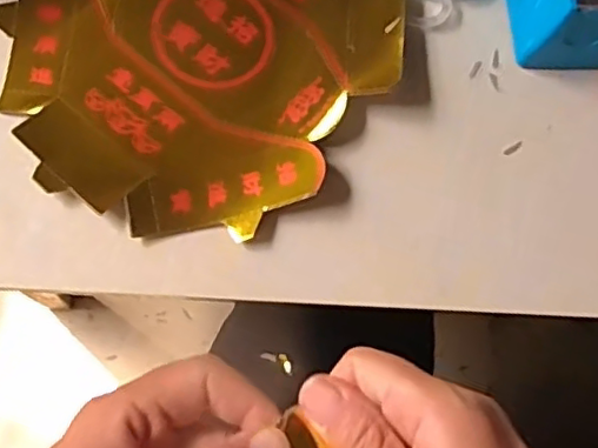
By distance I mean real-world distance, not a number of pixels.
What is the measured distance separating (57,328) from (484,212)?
0.637m

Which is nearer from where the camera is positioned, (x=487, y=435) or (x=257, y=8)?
(x=487, y=435)

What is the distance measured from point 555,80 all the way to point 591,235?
0.097 m

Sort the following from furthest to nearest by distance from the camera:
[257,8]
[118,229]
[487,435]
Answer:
[257,8] > [118,229] > [487,435]

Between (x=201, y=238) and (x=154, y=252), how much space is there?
27 mm

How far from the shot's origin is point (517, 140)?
423 mm

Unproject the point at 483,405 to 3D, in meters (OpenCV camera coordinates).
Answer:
(0.064, 0.062, 0.265)

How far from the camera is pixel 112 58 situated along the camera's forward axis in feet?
1.359

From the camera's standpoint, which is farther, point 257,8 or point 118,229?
point 257,8

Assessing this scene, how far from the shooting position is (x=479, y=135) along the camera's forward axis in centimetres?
42.2

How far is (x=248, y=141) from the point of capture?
0.405 meters

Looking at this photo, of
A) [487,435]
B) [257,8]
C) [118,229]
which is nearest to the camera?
[487,435]

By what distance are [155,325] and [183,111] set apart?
0.530 metres

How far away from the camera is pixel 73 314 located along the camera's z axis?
888 millimetres

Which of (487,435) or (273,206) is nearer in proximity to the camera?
(487,435)

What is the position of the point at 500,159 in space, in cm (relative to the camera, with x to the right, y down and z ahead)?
(11.6, -4.0, 42.0)

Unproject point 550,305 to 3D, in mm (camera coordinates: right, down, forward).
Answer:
(133, 41, 398)

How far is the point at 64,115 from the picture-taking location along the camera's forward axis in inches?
15.68

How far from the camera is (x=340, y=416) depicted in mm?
272

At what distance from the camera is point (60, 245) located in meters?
0.384

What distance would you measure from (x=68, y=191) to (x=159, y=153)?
56 mm

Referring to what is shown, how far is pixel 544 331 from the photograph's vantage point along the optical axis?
0.936 meters

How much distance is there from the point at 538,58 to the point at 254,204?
0.631 feet
